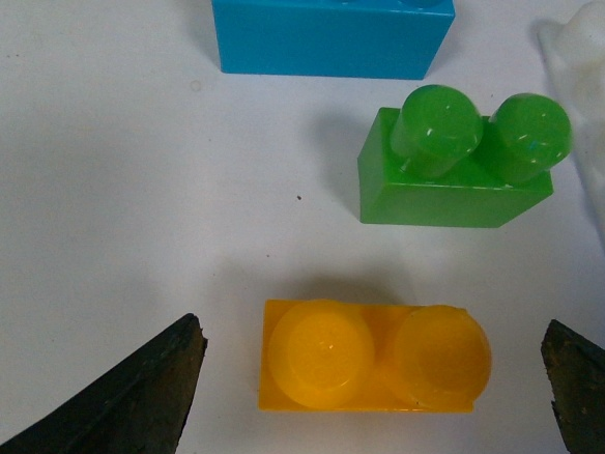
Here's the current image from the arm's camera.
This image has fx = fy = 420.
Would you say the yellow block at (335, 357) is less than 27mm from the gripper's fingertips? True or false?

True

